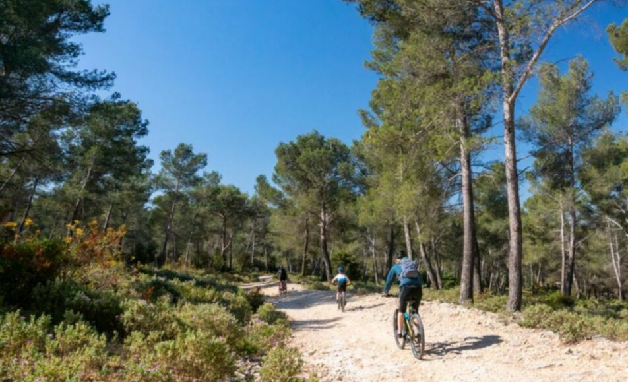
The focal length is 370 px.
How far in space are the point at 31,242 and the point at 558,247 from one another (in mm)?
34262

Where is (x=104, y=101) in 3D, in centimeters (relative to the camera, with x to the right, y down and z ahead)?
(-843, -361, 1502)

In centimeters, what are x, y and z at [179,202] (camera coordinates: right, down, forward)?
(-1532, 127, 4238)

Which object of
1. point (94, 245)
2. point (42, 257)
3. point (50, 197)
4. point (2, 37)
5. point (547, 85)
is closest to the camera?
point (42, 257)

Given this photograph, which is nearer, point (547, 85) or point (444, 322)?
point (444, 322)

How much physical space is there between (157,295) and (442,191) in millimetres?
10374

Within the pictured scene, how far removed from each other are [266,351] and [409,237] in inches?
609

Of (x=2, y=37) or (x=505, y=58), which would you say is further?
(x=2, y=37)

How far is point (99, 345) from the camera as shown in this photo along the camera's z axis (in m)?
4.37

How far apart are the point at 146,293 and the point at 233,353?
3682 mm

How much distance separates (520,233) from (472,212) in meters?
2.67

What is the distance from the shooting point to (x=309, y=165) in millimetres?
29250

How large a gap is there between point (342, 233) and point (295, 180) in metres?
6.92

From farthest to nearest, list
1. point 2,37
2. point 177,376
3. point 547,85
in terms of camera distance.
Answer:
point 547,85 → point 2,37 → point 177,376

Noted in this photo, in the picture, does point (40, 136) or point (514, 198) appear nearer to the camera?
point (514, 198)

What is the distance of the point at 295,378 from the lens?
187 inches

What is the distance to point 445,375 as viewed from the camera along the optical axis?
213 inches

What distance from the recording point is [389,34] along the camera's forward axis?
14.5 meters

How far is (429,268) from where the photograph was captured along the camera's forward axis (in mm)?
20234

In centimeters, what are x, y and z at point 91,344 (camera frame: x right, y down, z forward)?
(-260, 178, 435)

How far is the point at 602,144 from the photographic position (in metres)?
19.7

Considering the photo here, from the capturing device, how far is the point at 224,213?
42438 millimetres

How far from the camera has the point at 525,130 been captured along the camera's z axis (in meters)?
19.6
